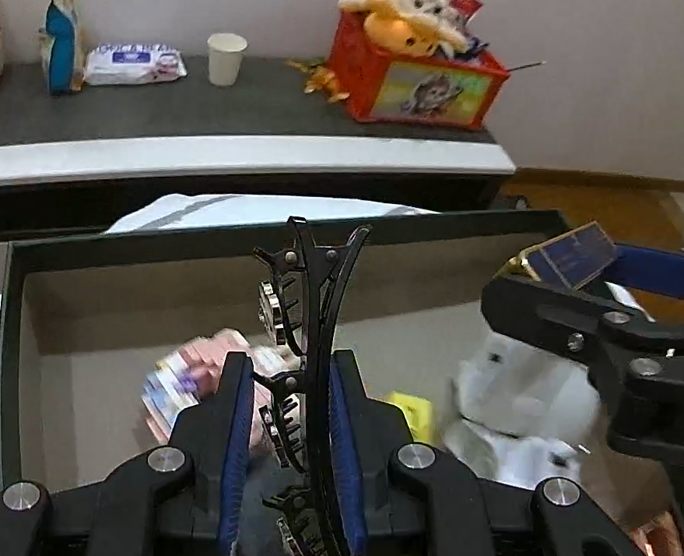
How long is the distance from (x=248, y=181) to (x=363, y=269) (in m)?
0.589

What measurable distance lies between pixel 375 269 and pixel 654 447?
166 millimetres

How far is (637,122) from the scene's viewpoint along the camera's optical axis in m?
1.626

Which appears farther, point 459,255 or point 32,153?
point 32,153

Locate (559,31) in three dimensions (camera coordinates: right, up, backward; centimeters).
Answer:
(65.1, 68.7, -115.2)

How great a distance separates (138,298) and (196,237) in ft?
0.129

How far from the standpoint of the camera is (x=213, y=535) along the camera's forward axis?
0.064 metres

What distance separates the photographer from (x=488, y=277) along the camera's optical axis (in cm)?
27.9

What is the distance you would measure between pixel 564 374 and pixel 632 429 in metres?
0.123

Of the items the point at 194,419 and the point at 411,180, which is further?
the point at 411,180

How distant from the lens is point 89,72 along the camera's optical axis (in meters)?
0.744

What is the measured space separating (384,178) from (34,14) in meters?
0.775

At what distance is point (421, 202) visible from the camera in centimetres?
97.6

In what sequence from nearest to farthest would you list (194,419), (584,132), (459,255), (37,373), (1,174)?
(194,419)
(37,373)
(459,255)
(1,174)
(584,132)

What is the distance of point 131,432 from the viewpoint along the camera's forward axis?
0.583 feet

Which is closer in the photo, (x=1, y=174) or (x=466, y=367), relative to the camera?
(x=466, y=367)

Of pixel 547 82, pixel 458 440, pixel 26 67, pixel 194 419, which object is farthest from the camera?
pixel 547 82

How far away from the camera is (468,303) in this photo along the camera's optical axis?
0.896ft

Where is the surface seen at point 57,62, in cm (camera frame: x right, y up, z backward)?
(-48.9, 37.3, -66.7)

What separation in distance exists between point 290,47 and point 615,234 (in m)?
1.502

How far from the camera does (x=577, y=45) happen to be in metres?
1.211

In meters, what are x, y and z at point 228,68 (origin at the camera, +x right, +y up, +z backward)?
(-0.211, 0.399, -0.836)

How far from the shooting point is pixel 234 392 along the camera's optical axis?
0.099 metres
